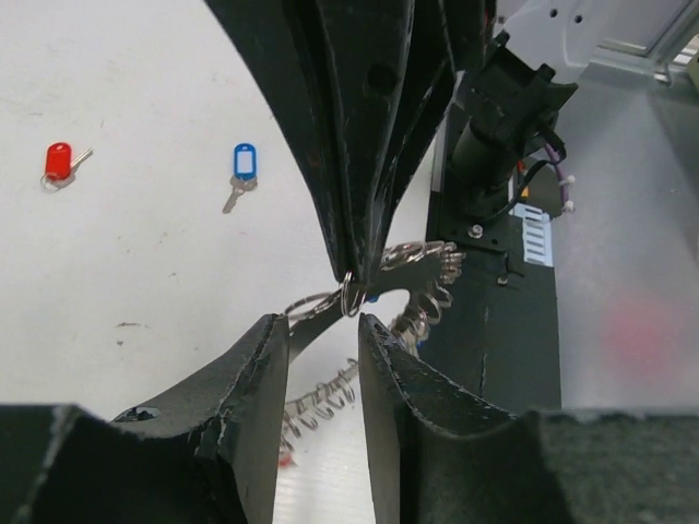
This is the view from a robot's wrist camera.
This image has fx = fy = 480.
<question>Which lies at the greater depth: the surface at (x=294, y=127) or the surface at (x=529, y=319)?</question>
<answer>the surface at (x=529, y=319)</answer>
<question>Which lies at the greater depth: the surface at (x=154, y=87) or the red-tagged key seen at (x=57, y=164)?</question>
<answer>the surface at (x=154, y=87)</answer>
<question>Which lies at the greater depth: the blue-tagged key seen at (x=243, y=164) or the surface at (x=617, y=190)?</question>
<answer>the surface at (x=617, y=190)</answer>
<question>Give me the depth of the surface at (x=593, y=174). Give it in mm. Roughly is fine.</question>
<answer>545mm</answer>
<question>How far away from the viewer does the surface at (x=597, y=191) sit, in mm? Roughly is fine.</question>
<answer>531mm</answer>
